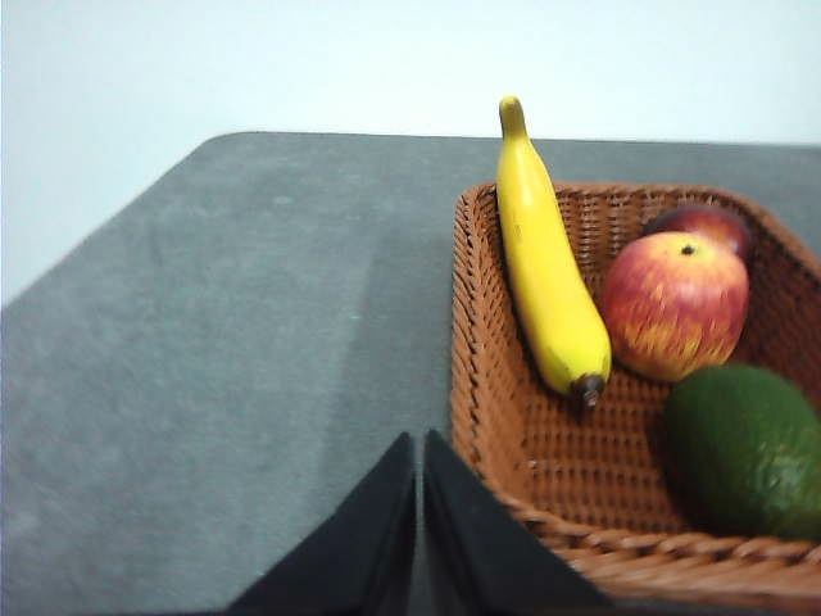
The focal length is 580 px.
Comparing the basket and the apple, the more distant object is the apple.
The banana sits 0.320 metres from the camera.
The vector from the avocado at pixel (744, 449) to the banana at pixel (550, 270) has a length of 0.138 metres.
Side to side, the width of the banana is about 0.039 metres.
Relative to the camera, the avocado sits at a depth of 0.211 metres.
